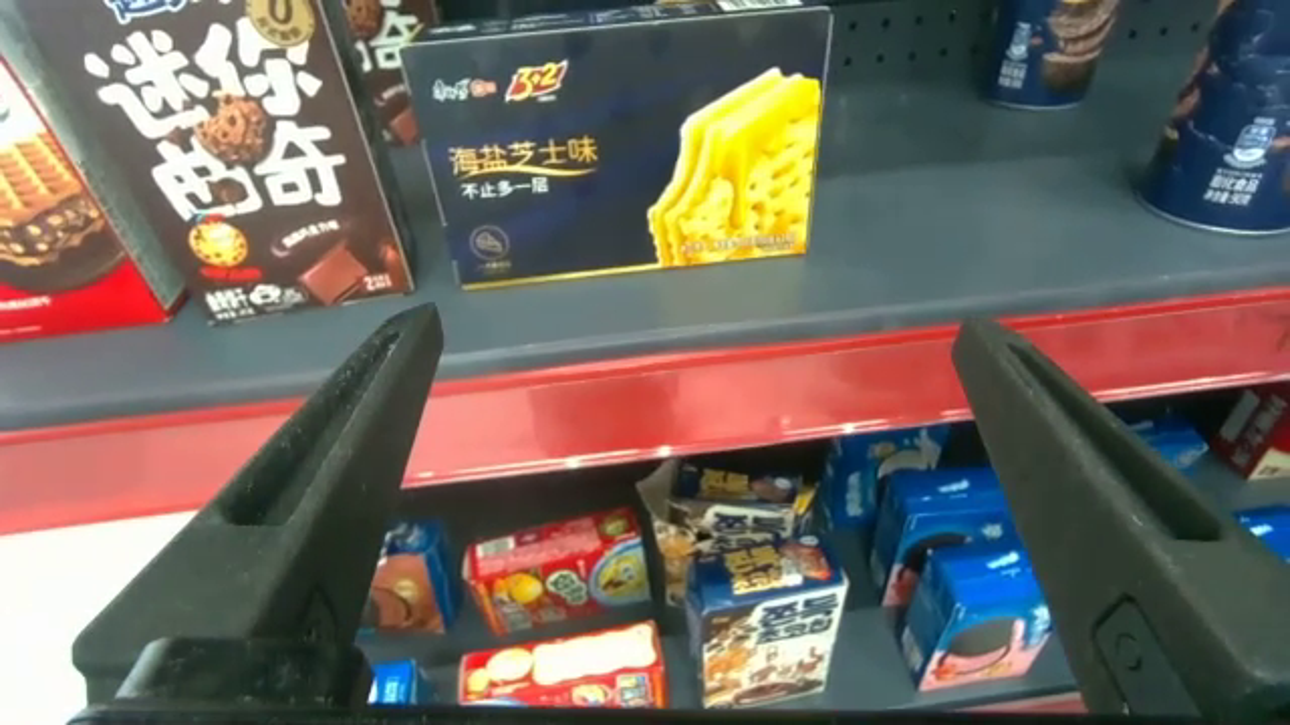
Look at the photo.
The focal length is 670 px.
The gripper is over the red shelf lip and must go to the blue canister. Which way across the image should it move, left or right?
Right

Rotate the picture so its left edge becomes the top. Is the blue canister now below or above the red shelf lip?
Below

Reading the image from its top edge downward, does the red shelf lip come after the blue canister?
Yes

